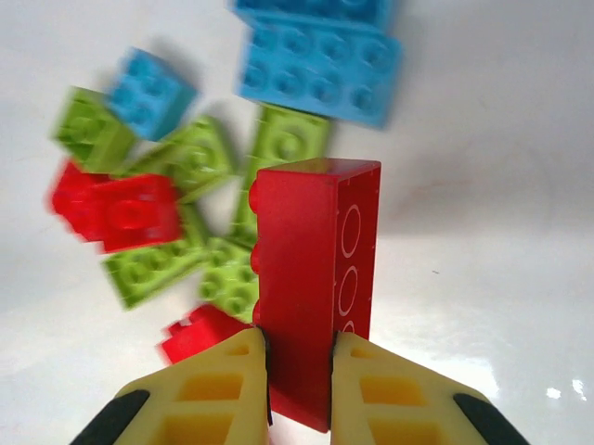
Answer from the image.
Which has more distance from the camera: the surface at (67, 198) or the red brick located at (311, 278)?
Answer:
the surface at (67, 198)
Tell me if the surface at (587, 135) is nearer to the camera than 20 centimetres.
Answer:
yes
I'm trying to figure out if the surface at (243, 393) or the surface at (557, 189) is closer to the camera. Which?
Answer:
the surface at (243, 393)
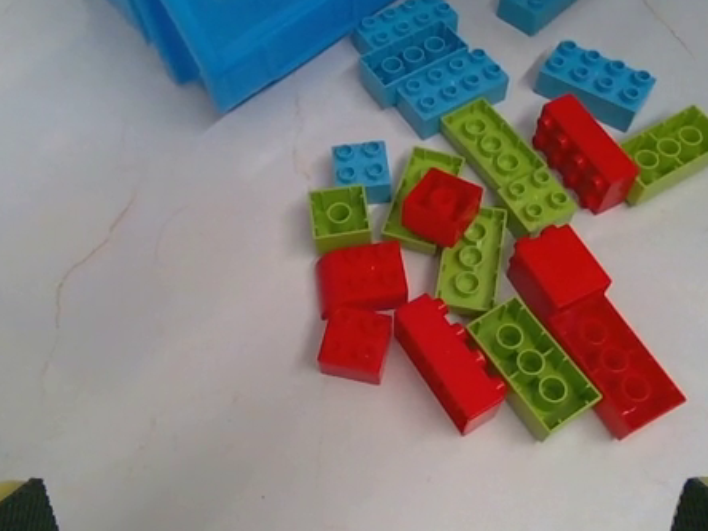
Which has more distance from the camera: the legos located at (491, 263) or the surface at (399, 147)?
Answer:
the surface at (399, 147)
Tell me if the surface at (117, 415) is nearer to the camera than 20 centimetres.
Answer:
no
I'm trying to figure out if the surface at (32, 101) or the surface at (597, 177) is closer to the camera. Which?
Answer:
the surface at (597, 177)
